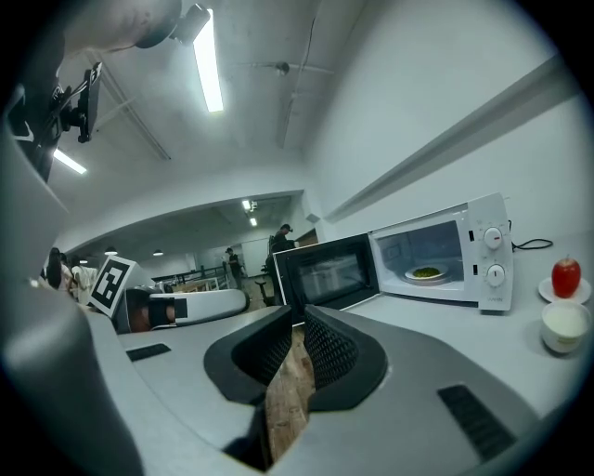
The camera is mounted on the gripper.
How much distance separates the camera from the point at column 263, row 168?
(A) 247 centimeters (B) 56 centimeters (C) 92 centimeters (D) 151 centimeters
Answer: (A) 247 centimeters
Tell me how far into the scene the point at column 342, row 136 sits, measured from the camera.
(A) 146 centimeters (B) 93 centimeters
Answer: (A) 146 centimeters
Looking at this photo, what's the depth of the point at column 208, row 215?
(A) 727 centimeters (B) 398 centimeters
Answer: (B) 398 centimeters
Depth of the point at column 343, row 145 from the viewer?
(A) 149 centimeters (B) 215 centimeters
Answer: (A) 149 centimeters
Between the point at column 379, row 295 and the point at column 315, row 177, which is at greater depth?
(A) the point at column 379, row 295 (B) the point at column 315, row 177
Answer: (B) the point at column 315, row 177
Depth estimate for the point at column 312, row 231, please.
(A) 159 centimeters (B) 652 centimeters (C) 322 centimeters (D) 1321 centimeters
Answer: (C) 322 centimeters
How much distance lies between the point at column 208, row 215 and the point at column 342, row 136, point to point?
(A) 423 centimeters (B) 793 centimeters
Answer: (A) 423 centimeters
